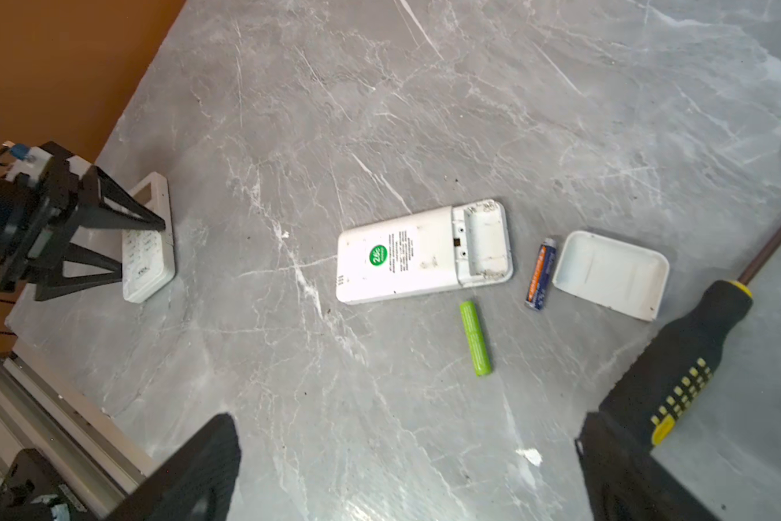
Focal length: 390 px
Input: To push the battery lid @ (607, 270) away from the green battery @ (472, 326), should I put my hand on the right or left side of the battery lid, as seen from the camera?
A: left
B: right
Output: A
Input: Seen from the camera, which direction should I sweep my arm to get from the battery lid over to the green battery @ (472, 326): right or left?
A: left
B: right
Output: A
